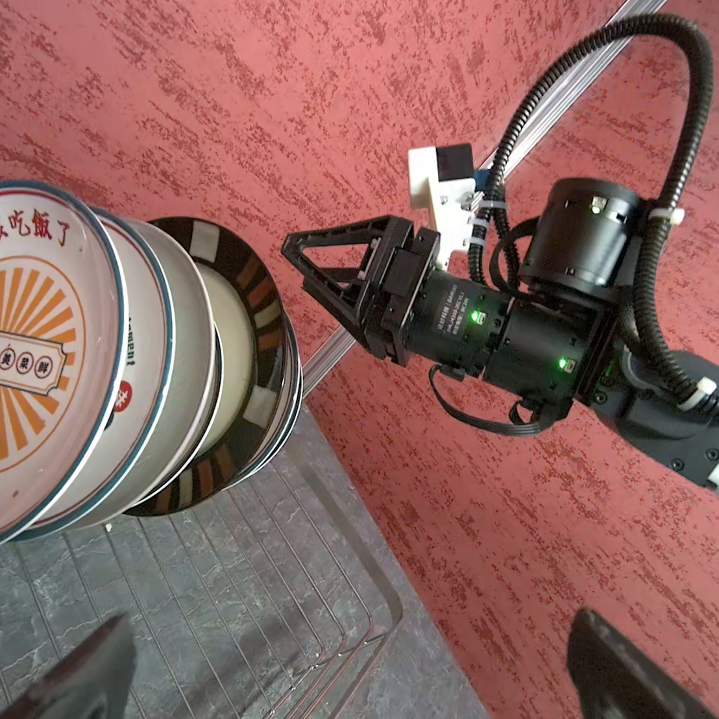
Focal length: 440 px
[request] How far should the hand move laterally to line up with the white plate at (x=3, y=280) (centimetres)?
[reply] 21.1 centimetres left to line up with the white plate at (x=3, y=280).
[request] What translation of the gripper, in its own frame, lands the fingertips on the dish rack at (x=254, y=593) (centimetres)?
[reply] In the end effector's own frame, reaching the dish rack at (x=254, y=593) takes a move of 9.2 centimetres left, 27.6 centimetres down and 24.1 centimetres forward.
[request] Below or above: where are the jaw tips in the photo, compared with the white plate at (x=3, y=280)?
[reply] In the photo, the jaw tips are below the white plate at (x=3, y=280).
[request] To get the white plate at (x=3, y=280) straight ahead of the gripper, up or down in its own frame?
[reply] In gripper coordinates, the vertical direction toward the white plate at (x=3, y=280) is up.
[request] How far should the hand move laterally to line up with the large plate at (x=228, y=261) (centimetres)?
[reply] 9.2 centimetres left to line up with the large plate at (x=228, y=261).
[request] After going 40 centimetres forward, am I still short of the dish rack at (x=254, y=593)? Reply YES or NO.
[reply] NO
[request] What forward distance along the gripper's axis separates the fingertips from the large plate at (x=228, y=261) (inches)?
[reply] 11.4 inches in the pointing direction.
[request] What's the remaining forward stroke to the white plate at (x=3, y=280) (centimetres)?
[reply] Around 21.1 centimetres forward.
